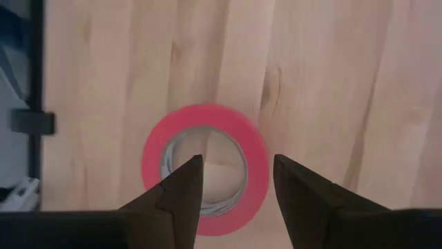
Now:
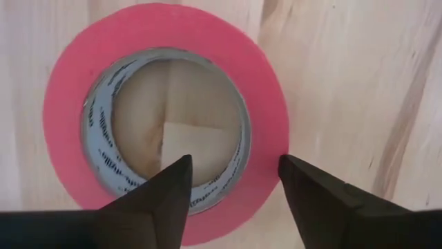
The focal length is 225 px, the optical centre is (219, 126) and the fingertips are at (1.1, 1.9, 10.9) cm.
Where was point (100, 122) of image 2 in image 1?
[167, 163]
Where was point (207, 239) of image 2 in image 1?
[218, 234]
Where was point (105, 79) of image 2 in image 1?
[172, 142]
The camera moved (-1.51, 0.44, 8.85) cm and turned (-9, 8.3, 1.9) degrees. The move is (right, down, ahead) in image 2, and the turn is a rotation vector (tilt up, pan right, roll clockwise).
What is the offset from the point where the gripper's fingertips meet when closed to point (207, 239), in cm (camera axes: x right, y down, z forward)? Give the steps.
Same point in image 1: (218, 234)
Lens distortion: small
With the camera's turn undone = (218, 234) rotated by (9, -8.3, -1.9) degrees = (189, 195)
Disparity in y = 195 - 239 = -44 px
Pixels from centre = 195 - 126 = 69 px
Depth = (focal length × move down - pixels from centre × move ahead) / disparity = (225 × 0.44 - 69 × 8.85) / (-44) = (99 - 610.65) / (-44) = -511.65 / (-44) = 11.6 cm
Right of the camera = (x - centre x) × depth / focal length = (207 - 219) × 11.6 / 225 = -0.6 cm
Down from the camera = (y - centre y) × depth / focal length = (239 - 126) × 11.6 / 225 = 5.8 cm
Offset = (right, down, depth) - fingertips = (-0.6, 5.8, 11.6) - (1.1, 1.9, 10.9) = (-1.7, 3.9, 0.7) cm
Would closing now pinch that exact spot? no
